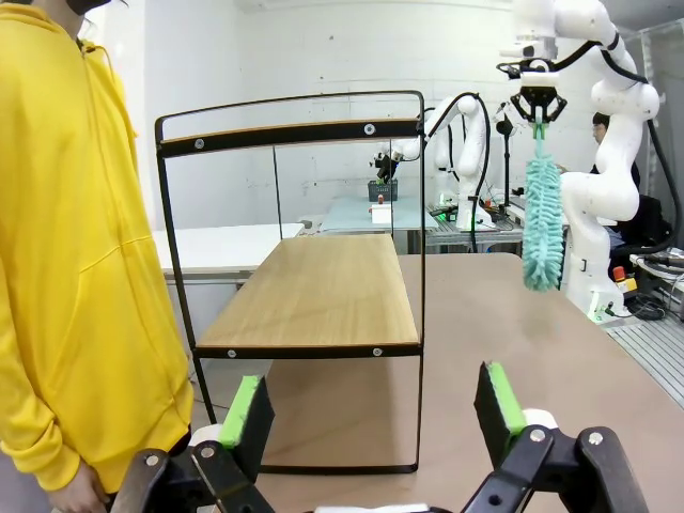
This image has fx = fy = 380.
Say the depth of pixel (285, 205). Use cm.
356.4 cm.
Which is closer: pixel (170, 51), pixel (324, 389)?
Pixel (324, 389).
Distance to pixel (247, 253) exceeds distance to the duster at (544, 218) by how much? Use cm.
64.7 cm.
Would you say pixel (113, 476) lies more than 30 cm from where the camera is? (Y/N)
Y.
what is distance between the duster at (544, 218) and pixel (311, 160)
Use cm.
309.1 cm.
